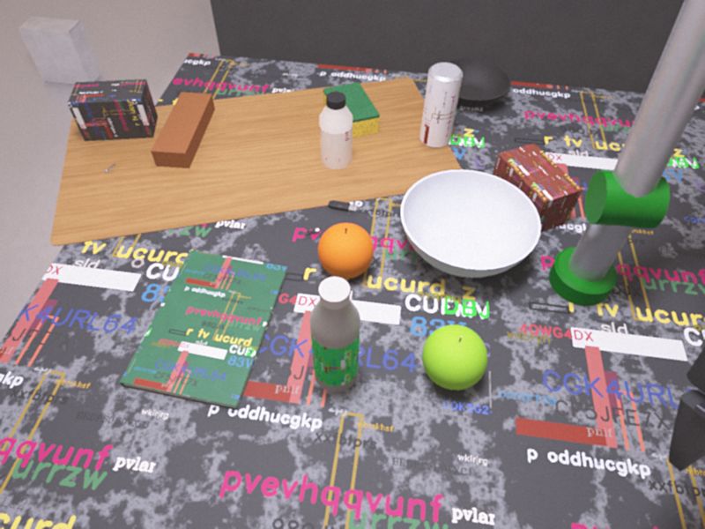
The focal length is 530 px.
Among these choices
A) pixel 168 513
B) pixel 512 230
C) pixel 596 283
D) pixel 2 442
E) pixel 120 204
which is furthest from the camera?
pixel 120 204

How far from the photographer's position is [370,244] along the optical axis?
2.310 ft

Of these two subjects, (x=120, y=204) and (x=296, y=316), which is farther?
(x=120, y=204)

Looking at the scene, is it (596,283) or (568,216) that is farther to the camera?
(568,216)

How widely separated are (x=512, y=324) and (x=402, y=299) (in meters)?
0.15

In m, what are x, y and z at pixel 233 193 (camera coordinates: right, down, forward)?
(-0.189, -0.112, 0.837)

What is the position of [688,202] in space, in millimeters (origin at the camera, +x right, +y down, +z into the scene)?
(535, -99, 842)

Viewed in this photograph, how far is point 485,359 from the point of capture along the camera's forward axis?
1.959 ft

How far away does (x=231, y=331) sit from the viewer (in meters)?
0.66

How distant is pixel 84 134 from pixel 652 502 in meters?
0.97

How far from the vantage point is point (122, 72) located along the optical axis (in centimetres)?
245.3

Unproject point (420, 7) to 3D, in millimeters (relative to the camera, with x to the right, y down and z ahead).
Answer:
(150, -562, 1157)

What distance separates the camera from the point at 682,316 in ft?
2.30

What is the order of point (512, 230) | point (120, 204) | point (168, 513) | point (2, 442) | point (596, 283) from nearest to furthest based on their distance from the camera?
point (168, 513), point (2, 442), point (596, 283), point (512, 230), point (120, 204)

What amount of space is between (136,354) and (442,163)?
0.56 metres

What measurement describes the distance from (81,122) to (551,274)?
0.79m

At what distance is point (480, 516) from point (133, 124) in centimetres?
79.2

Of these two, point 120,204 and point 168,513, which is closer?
point 168,513

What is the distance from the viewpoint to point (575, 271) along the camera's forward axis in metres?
0.69

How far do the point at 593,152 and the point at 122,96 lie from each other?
31.64 inches

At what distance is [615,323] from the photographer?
2.275 feet

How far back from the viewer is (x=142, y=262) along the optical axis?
0.74 metres

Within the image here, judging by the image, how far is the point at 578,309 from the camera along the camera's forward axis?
70.6cm
